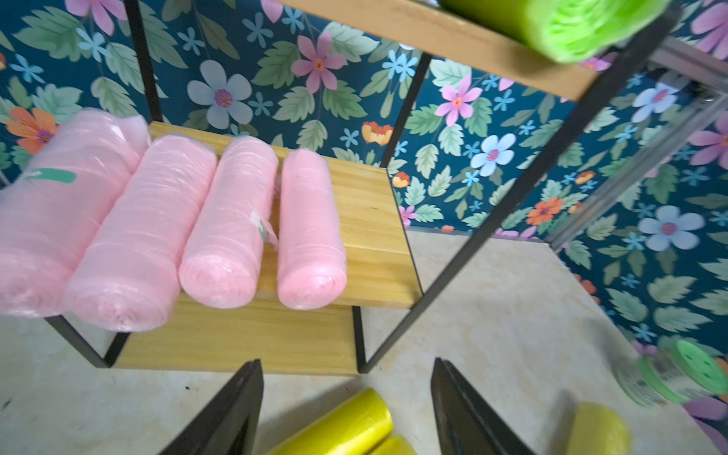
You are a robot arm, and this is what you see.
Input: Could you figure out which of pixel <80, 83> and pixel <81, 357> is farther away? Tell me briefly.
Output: Probably pixel <80, 83>.
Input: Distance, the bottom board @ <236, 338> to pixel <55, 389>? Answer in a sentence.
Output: That's roughly 0.167 meters.
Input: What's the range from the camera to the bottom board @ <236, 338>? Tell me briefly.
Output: About 0.321 meters from the camera.
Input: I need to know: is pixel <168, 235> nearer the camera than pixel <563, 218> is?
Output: yes
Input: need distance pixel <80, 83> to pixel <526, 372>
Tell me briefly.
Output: About 0.750 meters apart.
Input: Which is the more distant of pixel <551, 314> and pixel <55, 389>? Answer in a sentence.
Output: Pixel <551, 314>, it's more distant.
